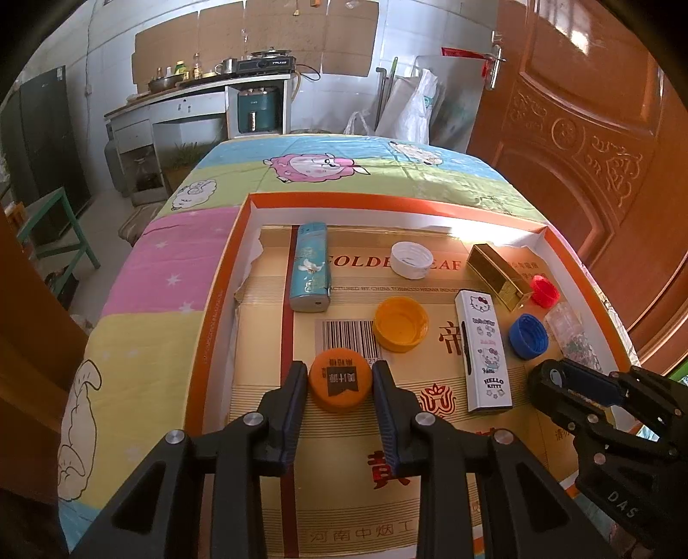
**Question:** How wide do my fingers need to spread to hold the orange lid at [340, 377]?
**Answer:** 2.8 cm

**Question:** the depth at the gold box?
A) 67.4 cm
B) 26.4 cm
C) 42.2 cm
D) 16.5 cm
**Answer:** D)

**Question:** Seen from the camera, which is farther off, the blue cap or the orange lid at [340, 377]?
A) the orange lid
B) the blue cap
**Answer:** B)

